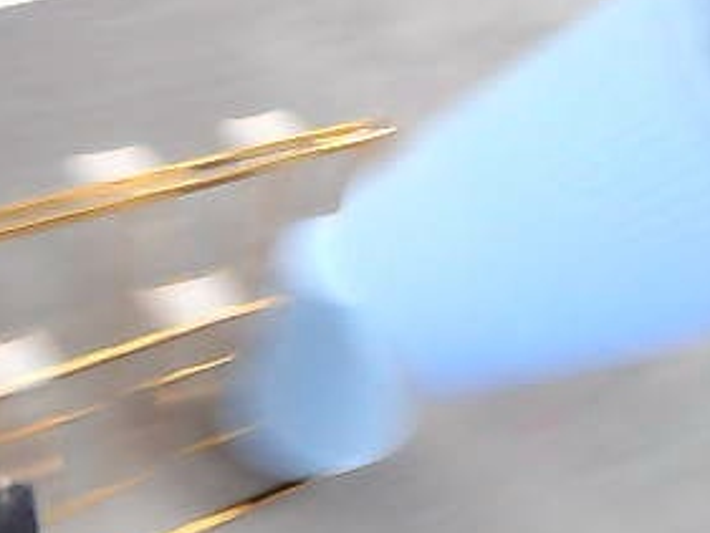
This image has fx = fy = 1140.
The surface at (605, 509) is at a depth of 0.603 m.
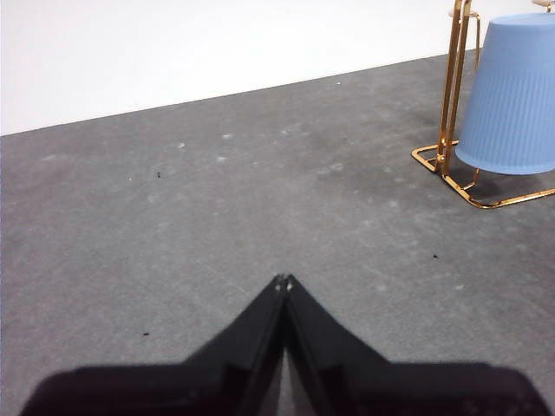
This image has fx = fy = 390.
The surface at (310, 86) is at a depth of 0.707 m.
